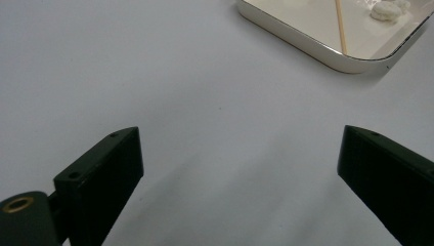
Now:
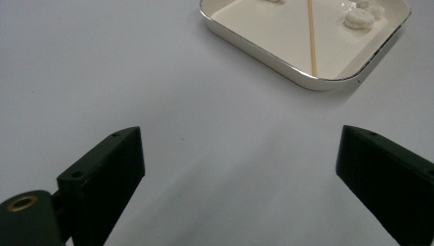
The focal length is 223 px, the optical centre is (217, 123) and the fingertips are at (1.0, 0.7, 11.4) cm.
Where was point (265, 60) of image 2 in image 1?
[297, 42]
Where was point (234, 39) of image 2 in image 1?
[268, 21]
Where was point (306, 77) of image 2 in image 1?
[339, 56]
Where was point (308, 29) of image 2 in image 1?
[336, 18]
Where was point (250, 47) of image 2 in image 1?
[283, 28]
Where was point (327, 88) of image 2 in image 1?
[358, 70]
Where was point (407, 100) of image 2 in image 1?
out of view
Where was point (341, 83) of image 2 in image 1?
[373, 65]
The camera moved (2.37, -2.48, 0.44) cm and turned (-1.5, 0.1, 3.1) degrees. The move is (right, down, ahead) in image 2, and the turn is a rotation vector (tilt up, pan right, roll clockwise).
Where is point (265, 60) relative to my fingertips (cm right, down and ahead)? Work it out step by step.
Match in image 1: (297, 42)
Lens distortion: small
Corrected for the turn = (297, 42) rotated by (1.5, -0.1, -3.1) degrees = (293, 31)
Disparity in y = 31 − 60 = -29 px
Pixels from centre = 31 − 123 = -92 px
Depth = (focal length × move down − pixels from centre × move ahead) ÷ disparity = (223 × (-2.48) − (-92) × 0.44) ÷ (-29) = (-553.04 − (-40.48)) ÷ (-29) = -512.56 ÷ (-29) = 17.7 cm
Right of the camera = (x − centre x) × depth ÷ focal length = (265 − 217) × 17.7 ÷ 223 = 3.8 cm
Down from the camera = (y − centre y) × depth ÷ focal length = (60 − 123) × 17.7 ÷ 223 = -5.0 cm
From the fingertips = (right, down, depth) − fingertips = (3.8, -5.0, 17.7) − (1.0, 0.7, 11.4) = (2.8, -5.7, 6.3) cm
Would the fingertips close on that exact spot? no
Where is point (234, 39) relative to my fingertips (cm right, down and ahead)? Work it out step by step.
Match in image 1: (268, 21)
Lens distortion: small
Corrected for the turn = (268, 21) rotated by (1.5, -0.1, -3.1) degrees = (262, 11)
Disparity in x = 262 − 234 = 28 px
Pixels from centre = 262 − 217 = 45 px
Depth = (focal length × move right − pixels from centre × move ahead) ÷ disparity = (223 × 2.37 − 45 × 0.44) ÷ 28 = (528.51 − 19.8) ÷ 28 = 508.71 ÷ 28 = 18.2 cm
Right of the camera = (x − centre x) × depth ÷ focal length = (234 − 217) × 18.2 ÷ 223 = 1.4 cm
Down from the camera = (y − centre y) × depth ÷ focal length = (39 − 123) × 18.2 ÷ 223 = -6.9 cm
From the fingertips = (right, down, depth) − fingertips = (1.4, -6.9, 18.2) − (1.0, 0.7, 11.4) = (0.4, -7.6, 6.8) cm
Would the fingertips close on that exact spot? no
